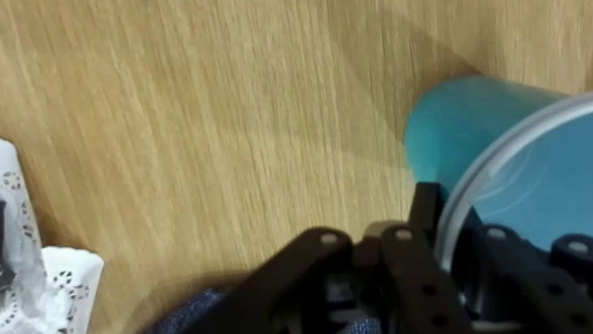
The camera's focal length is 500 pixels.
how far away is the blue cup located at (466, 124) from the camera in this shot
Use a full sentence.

The depth of the blue cup located at (466, 124) is 18.1 centimeters.

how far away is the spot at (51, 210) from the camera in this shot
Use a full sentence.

The depth of the spot at (51, 210) is 29.7 centimeters.

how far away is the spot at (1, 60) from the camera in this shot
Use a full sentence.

The depth of the spot at (1, 60) is 26.8 centimeters.

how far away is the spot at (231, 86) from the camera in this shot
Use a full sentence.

The depth of the spot at (231, 86) is 26.5 centimeters.

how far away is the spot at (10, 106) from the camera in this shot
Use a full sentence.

The depth of the spot at (10, 106) is 27.7 centimeters.

